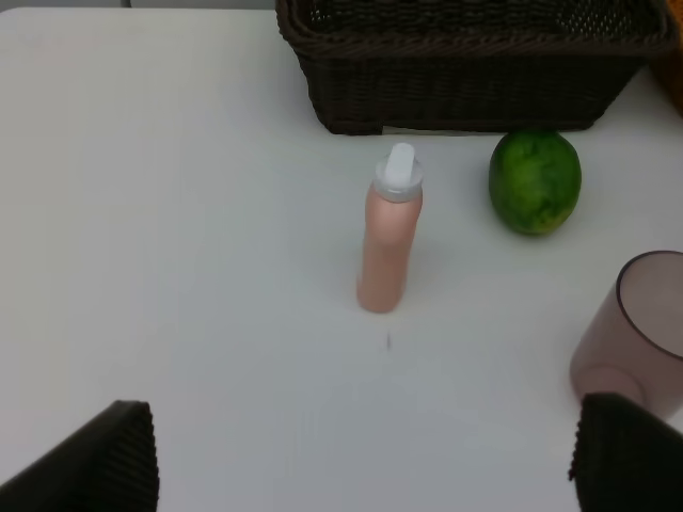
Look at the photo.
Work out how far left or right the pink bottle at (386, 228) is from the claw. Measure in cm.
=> right by 2.0
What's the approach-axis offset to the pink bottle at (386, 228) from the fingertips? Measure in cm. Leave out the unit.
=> 24.0
